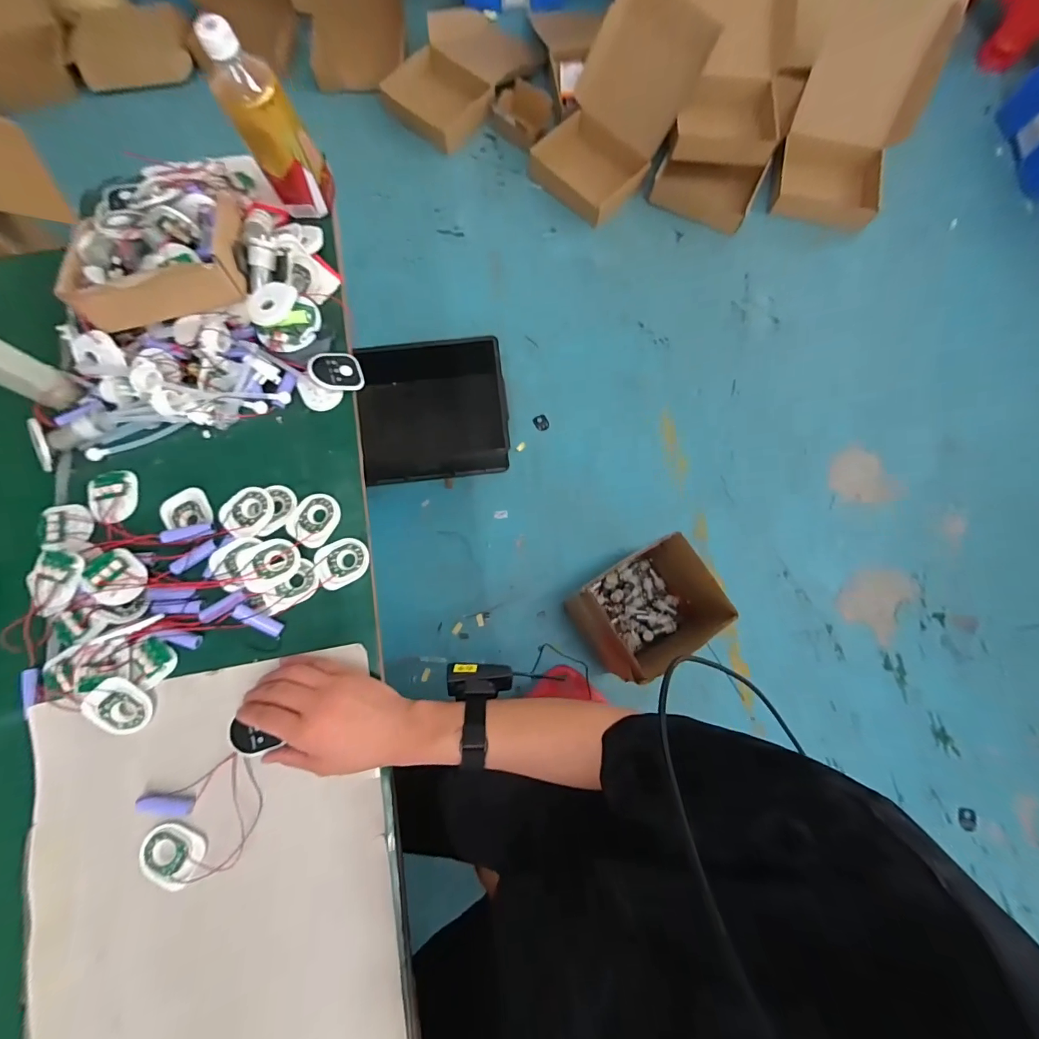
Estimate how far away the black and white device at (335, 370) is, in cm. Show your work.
Edge pixels: (306, 372), (363, 372)
Physical size ≈ 6.6 cm
Size in the image = 363 - 306 = 57 px
Focal length ≈ 440 px
Distance from the camera = focal length · physical size / size in the image = 440 · 6.6 / 57 = 50.9 cm
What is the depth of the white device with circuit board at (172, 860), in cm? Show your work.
Edge pixels: (189, 825), (153, 883)
Physical size ≈ 6.6 cm
Size in the image = √((189 - 153)² + (883 - 825)²) = 68 px
Distance from the camera = focal length · physical size / size in the image = 440 · 6.6 / 68 = 42.7 cm
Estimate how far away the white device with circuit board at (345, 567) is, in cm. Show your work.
Edge pixels: (315, 574), (368, 550)
Physical size ≈ 6.4 cm
Size in the image = √((368 - 315)² + (574 - 550)²) = 58 px
Distance from the camera = focal length · physical size / size in the image = 440 · 6.4 / 58 = 48.6 cm
